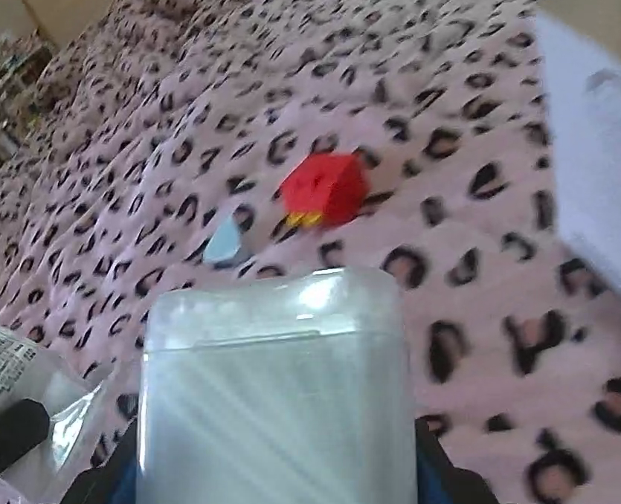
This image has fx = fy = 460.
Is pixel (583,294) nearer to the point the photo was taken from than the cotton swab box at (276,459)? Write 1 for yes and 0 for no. 0
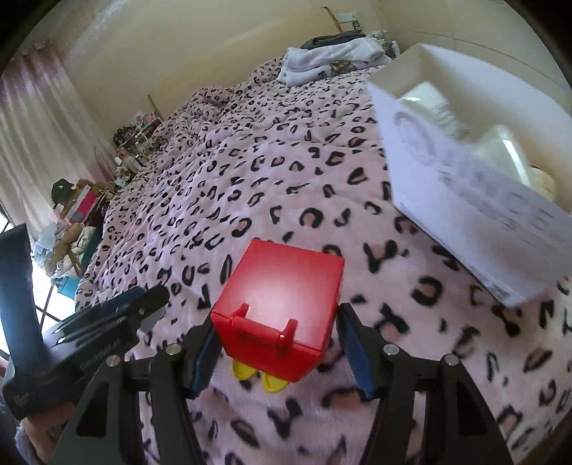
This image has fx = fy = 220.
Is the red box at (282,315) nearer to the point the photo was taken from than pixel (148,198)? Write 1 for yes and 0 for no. 1
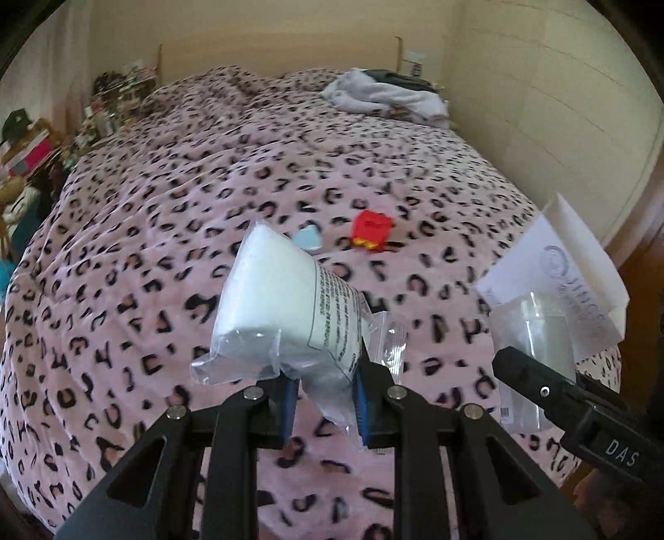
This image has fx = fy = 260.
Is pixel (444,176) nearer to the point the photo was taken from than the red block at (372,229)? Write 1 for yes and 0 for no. 0
